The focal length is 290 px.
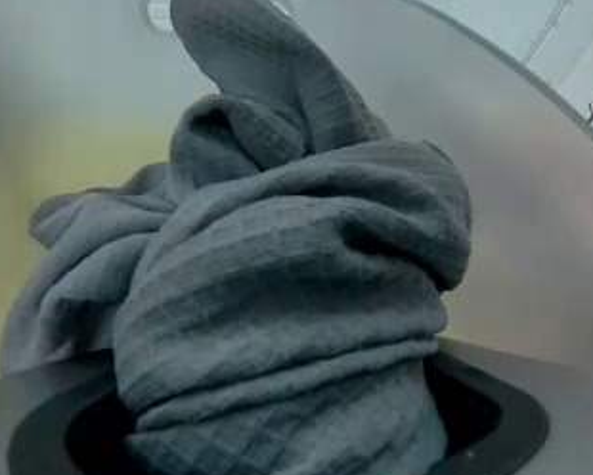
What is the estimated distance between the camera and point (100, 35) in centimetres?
28.2

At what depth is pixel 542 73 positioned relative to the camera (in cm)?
103.8

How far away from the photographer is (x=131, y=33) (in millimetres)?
301

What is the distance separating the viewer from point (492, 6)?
542 millimetres

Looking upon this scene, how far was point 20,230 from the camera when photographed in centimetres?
22.7

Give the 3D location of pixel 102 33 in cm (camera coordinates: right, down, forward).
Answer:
(-26.3, -26.7, 28.1)

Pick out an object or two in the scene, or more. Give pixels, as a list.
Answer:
- cloth [297,261]

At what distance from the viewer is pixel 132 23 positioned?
0.293 meters

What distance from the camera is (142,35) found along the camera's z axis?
1.017 feet

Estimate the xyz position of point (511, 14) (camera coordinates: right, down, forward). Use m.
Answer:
(0.663, -0.643, 0.596)

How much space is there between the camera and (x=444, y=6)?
0.485 m
